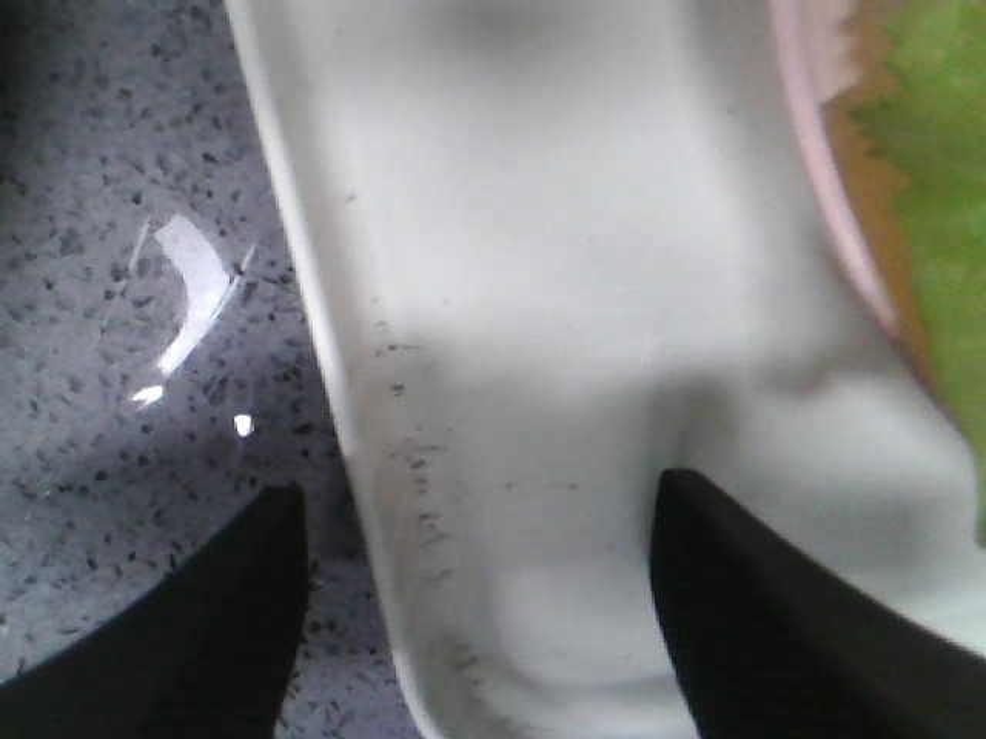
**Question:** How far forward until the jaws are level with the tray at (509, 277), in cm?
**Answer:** 1.9 centimeters from the fingertips.

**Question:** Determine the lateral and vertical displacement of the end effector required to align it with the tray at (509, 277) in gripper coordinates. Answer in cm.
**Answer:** It's 0.5 centimeters right and 3.5 centimeters up in the gripper's frame.

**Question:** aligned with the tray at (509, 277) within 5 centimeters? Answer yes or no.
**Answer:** yes

